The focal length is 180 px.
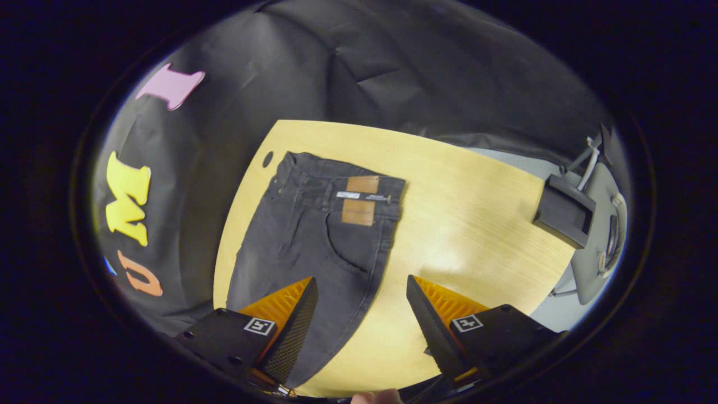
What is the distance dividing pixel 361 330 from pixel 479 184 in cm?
24.7

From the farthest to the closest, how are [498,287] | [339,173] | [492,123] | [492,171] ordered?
[492,123], [339,173], [492,171], [498,287]

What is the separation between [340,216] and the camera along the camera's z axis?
223 mm

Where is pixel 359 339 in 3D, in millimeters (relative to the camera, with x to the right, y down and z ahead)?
(-1, 202, 180)

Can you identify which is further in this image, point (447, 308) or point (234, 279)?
point (234, 279)

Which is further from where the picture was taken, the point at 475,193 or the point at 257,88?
the point at 257,88

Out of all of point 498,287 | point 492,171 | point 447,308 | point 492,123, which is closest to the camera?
point 447,308

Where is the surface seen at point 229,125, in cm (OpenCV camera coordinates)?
(-43.5, -30.8, 41.9)

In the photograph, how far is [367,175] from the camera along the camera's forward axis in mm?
211

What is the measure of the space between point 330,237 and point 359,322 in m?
0.133

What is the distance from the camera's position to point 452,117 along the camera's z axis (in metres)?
0.739

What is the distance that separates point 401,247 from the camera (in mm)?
194

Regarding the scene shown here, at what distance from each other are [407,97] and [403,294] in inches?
35.54

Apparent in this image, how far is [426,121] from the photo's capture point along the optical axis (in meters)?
0.839

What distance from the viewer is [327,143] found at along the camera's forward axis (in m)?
0.320

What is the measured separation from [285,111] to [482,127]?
95.2 cm

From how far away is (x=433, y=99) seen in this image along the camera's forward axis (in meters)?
0.669

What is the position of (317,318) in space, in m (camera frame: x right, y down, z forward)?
(-0.062, 0.185, 0.210)

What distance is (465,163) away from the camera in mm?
176

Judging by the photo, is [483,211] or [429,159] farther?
[429,159]

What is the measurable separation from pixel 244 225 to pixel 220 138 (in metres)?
0.341

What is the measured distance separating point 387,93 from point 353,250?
0.845 m

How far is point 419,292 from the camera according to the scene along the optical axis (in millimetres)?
112
